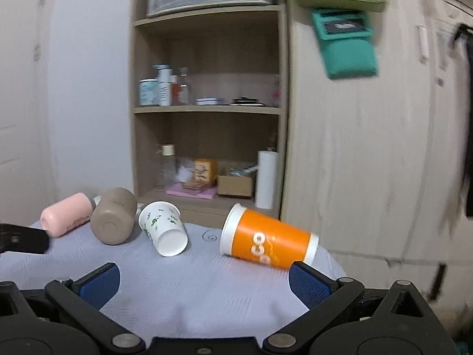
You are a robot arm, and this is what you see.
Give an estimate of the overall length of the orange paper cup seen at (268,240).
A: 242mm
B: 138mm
B
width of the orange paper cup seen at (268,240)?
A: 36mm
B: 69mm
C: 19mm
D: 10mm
B
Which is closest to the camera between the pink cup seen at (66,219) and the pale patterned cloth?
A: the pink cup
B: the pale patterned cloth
B
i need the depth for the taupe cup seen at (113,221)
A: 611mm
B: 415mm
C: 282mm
B
